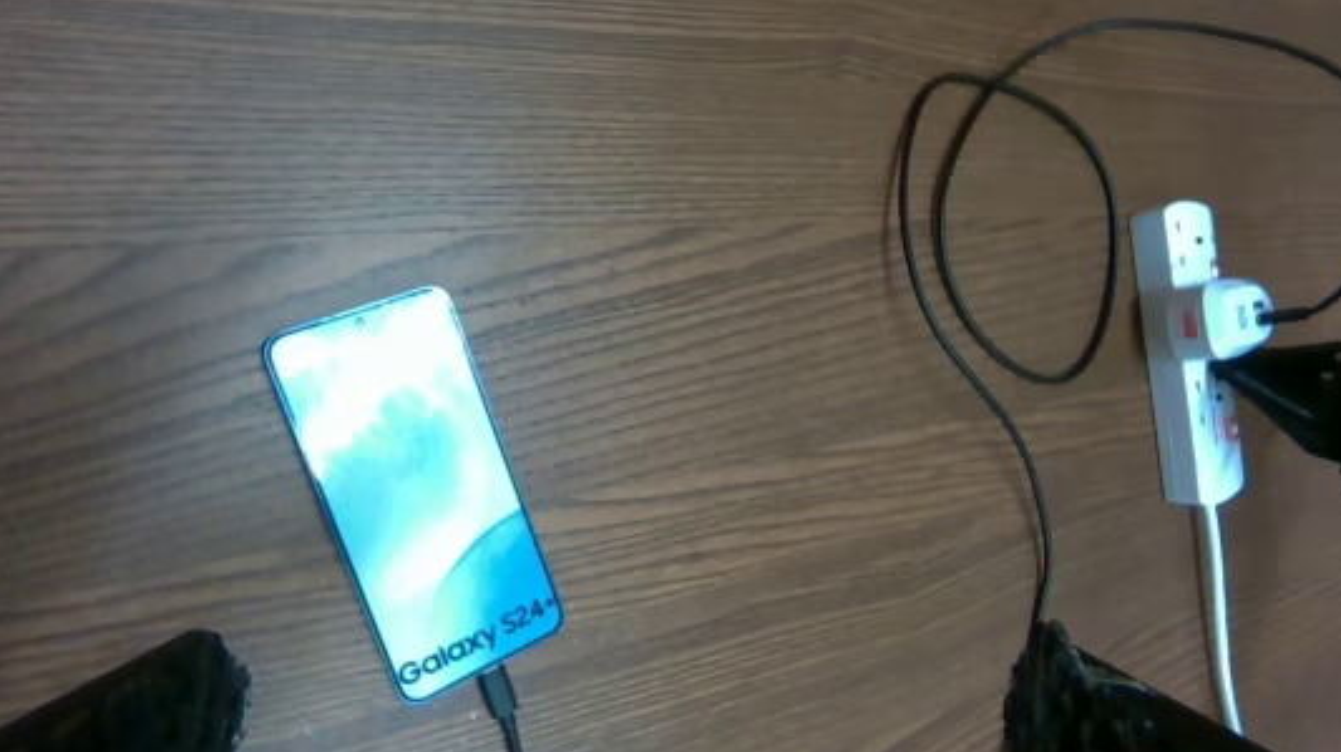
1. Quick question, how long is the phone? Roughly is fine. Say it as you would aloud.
One hundred fifty-six millimetres.
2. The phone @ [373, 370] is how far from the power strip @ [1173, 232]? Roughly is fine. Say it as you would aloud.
Five hundred twenty millimetres.
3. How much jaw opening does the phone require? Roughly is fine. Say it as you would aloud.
Seventy-three millimetres.
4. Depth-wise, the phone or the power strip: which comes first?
The phone.
